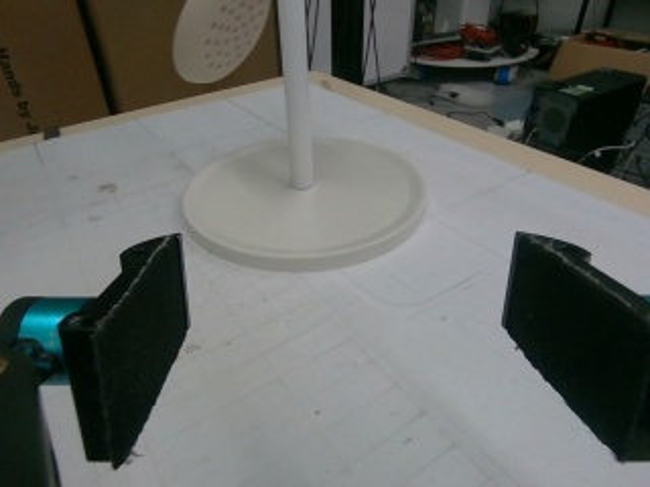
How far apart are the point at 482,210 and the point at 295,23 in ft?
0.673

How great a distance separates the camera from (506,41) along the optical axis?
2.851 metres

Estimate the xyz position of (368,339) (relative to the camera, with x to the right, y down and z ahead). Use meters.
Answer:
(0.025, 0.056, 0.257)

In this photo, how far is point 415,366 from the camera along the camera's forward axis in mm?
242

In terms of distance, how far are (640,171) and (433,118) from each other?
52.37 inches

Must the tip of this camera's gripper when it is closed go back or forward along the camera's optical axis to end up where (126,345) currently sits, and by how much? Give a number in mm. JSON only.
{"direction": "back", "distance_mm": 41}

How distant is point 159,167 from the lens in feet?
1.491

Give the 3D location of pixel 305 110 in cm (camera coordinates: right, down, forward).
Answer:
(-1.6, -10.5, 34.7)

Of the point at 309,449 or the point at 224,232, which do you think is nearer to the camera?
the point at 309,449

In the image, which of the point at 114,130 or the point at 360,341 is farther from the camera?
the point at 114,130

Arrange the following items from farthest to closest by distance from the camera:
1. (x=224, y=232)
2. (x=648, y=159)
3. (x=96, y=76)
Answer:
(x=648, y=159), (x=96, y=76), (x=224, y=232)

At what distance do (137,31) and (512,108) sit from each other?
1895mm

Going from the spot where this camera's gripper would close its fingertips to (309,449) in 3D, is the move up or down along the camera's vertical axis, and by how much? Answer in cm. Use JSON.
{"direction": "down", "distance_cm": 8.9}

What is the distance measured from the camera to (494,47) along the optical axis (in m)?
2.776

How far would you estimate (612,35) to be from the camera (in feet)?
7.614

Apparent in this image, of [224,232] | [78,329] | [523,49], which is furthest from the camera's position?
[523,49]

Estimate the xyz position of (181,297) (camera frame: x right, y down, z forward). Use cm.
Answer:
(-3.2, 1.2, 9.6)

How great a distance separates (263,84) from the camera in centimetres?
69.1

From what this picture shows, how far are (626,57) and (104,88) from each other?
2254 mm

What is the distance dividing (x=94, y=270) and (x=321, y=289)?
6.60 inches

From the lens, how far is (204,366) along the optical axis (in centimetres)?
24.3

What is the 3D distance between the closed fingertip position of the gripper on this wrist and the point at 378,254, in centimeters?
21.0

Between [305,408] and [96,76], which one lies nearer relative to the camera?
[305,408]

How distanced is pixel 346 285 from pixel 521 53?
300.8 cm

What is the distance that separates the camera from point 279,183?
39.2 cm

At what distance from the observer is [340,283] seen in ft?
0.979

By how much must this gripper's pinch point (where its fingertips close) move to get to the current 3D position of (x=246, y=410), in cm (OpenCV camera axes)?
(-4.2, 7.8, 10.7)
